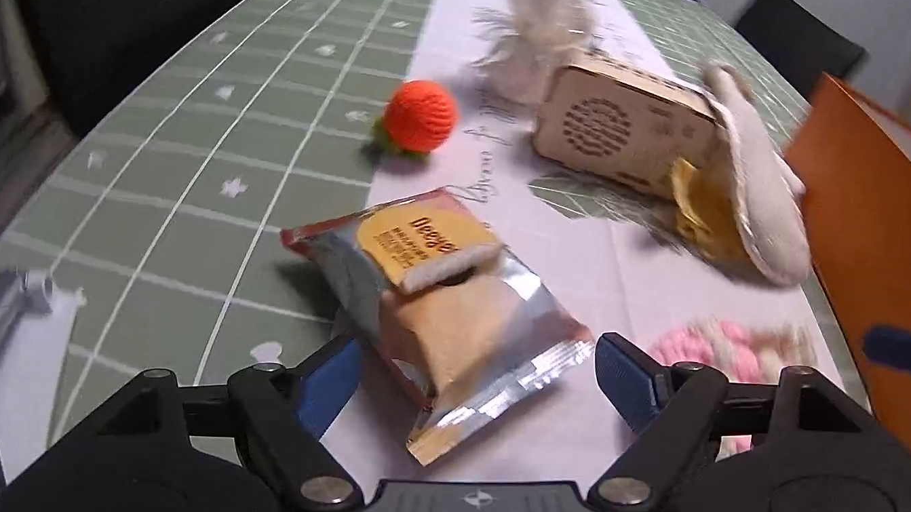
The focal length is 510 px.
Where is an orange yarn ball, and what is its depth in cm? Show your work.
Pixel: (420, 113)
Edge pixels: (402, 148), (439, 84)
Apparent size = sqrt((439 - 402)^2 + (148 - 84)^2) = 74 px
Physical size: about 4.4 cm
Depth = focal length * physical size / apparent size = 510 * 4.4 / 74 = 30.3 cm
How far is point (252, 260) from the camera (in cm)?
22.2
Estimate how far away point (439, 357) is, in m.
0.16
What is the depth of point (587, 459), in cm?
18.7
